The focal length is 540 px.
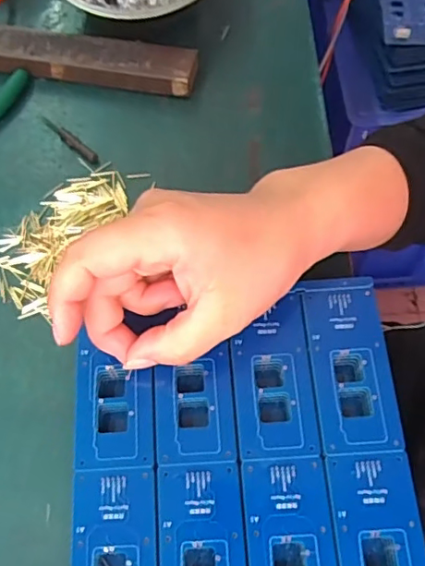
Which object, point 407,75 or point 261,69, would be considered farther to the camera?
point 407,75

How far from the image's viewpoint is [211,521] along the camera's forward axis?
0.780ft

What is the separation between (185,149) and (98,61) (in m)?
0.088

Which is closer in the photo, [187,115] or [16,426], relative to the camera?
[16,426]

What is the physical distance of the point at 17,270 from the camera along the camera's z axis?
32.6 cm

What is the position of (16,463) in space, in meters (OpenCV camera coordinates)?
(-0.102, 0.094, 0.270)

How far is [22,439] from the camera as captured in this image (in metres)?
0.277

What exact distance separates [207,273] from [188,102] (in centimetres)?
19.2

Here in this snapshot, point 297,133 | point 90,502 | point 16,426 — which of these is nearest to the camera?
point 90,502

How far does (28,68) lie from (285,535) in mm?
348

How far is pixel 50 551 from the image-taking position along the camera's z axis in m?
0.249

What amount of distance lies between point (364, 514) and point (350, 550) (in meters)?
0.017

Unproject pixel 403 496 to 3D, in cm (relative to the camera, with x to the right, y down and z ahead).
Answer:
(8.9, 9.9, 24.3)

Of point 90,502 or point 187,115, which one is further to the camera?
point 187,115

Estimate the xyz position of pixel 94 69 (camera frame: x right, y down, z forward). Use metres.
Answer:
(-0.080, -0.143, 0.389)

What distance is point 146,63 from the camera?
0.385 meters

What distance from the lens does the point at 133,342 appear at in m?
0.263

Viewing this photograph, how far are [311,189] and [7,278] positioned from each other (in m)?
0.182

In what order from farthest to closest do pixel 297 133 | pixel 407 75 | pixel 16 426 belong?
pixel 407 75 > pixel 297 133 > pixel 16 426

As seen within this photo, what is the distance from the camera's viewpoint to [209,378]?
0.896 ft

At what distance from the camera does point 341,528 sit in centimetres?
23.7

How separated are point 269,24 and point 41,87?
0.566ft

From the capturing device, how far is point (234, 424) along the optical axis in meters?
0.261
